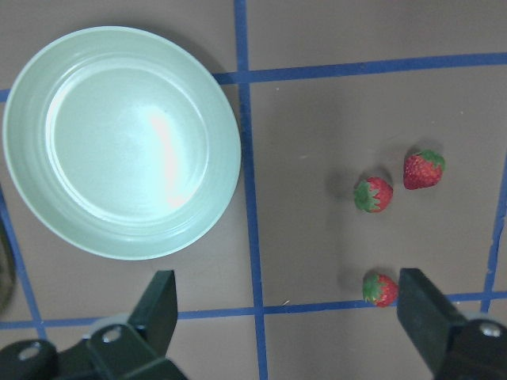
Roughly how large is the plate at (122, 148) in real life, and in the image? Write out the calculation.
Physical span: about 19.4 cm
Endpoints: (34, 56), (208, 229)
Span in the image = sqrt((208 - 34)^2 + (229 - 56)^2) = 245 px
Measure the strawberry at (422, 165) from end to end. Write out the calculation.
Physical span: about 3.0 cm
Endpoints: (421, 152), (426, 187)
Span in the image = sqrt((426 - 421)^2 + (187 - 152)^2) = 35 px
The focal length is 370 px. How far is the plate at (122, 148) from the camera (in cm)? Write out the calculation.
Distance = focal length * physical span / span in the image = 370 * 19.4 / 245 = 29.3 cm
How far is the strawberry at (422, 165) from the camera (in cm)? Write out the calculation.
Distance = focal length * physical span / span in the image = 370 * 3.0 / 35 = 31.7 cm
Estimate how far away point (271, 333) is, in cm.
40.0
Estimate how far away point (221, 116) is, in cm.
30.4
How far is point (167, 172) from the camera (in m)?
0.331
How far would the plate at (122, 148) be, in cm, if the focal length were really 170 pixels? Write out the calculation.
Distance = focal length * physical span / span in the image = 170 * 19.4 / 245 = 13.5 cm
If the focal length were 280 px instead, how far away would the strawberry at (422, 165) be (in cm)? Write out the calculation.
Distance = focal length * physical span / span in the image = 280 * 3.0 / 35 = 24.0 cm
